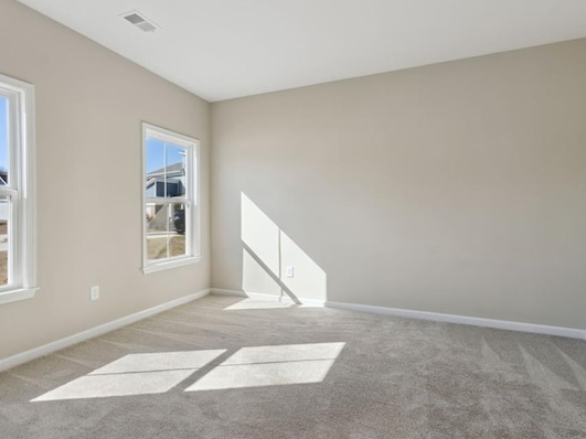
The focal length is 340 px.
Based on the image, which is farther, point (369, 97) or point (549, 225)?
point (369, 97)

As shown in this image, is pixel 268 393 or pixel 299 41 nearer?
pixel 268 393

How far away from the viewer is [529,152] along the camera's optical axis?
339cm

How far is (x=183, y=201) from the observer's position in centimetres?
441

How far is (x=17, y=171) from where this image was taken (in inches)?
99.2

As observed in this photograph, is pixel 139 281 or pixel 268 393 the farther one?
pixel 139 281

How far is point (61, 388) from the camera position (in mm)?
2143

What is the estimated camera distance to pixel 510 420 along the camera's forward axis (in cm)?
195

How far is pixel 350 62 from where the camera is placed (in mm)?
3648

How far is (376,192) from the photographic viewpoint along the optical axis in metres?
3.97

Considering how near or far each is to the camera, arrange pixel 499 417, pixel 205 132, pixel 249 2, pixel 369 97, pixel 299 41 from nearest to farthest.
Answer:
pixel 499 417 → pixel 249 2 → pixel 299 41 → pixel 369 97 → pixel 205 132

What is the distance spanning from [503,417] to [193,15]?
3455 millimetres

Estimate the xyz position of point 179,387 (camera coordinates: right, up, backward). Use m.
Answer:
(-0.75, -1.11, -2.22)

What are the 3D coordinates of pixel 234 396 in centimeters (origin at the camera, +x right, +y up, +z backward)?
(-37, -111, -213)

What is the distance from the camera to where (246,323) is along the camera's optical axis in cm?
356

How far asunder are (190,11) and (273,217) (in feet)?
8.13

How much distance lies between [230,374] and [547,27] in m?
3.81

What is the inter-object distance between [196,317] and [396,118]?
3.11 meters

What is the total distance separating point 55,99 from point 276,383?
2.81m

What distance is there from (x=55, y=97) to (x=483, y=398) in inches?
149

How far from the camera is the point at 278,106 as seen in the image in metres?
4.43

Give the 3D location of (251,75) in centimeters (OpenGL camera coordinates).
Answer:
(-49, 164, -393)

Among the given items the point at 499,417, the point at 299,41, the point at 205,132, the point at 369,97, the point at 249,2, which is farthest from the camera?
the point at 205,132
